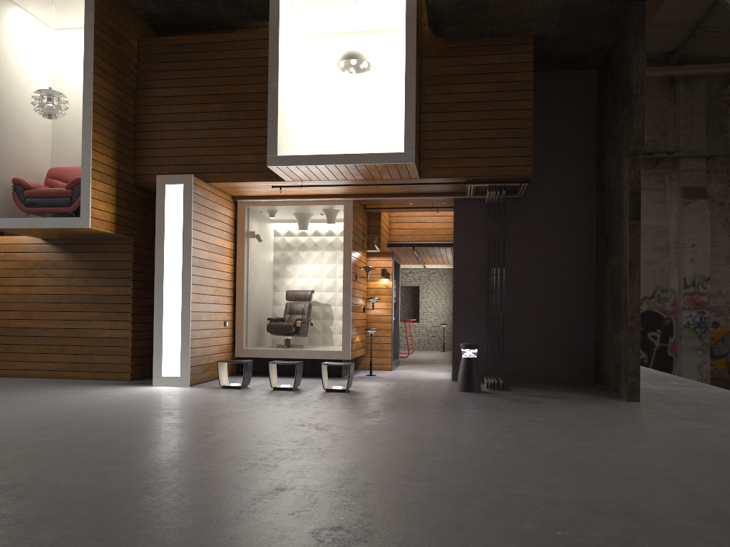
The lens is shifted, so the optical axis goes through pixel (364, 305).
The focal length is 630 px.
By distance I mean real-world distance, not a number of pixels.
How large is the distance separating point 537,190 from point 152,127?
6196 millimetres

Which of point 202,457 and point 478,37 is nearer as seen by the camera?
point 202,457

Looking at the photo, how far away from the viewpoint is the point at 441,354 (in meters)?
17.8

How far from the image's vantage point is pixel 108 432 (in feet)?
18.3

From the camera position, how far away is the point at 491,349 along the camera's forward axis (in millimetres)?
9178

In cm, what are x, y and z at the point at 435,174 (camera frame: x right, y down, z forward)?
(101, -189, 912)

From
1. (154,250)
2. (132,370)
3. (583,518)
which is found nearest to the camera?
(583,518)

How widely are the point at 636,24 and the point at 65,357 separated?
9.47m

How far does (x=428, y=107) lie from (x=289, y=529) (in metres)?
7.34

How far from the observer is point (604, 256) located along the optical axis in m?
9.52

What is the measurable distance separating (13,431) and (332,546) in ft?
13.1

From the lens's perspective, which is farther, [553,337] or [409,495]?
[553,337]

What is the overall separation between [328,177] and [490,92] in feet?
8.53

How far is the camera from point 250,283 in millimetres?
11164

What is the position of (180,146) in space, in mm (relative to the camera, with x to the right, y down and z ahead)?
(-2836, -2444, 9718)

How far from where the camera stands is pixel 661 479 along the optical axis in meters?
4.18

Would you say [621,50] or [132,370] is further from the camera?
[132,370]

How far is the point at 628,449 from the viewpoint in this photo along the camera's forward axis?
5118 mm

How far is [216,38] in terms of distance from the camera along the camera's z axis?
9665mm

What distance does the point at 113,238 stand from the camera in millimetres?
9861

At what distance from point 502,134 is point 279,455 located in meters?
6.11

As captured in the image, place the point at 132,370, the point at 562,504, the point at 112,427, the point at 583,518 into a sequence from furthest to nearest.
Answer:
1. the point at 132,370
2. the point at 112,427
3. the point at 562,504
4. the point at 583,518

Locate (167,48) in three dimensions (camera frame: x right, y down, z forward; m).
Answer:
(-3.07, -3.98, 9.79)
